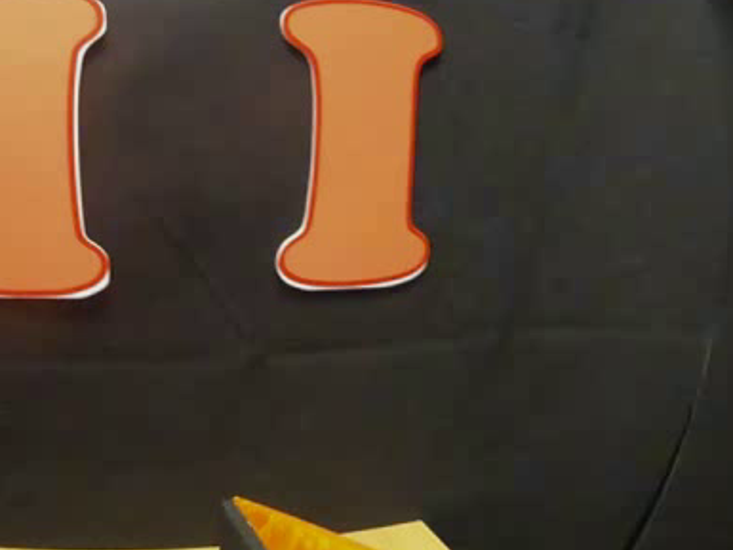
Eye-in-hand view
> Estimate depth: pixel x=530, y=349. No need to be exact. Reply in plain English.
The depth of pixel x=530, y=349 is 28 inches.
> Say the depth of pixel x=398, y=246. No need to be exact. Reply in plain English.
The estimated depth of pixel x=398, y=246 from the camera is 23 inches.
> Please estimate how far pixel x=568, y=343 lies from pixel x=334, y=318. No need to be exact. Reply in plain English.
The Euclidean distance from pixel x=568, y=343 to pixel x=334, y=318 measures 13 inches.
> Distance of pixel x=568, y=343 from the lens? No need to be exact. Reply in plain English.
Pixel x=568, y=343 lies at roughly 29 inches from the camera.
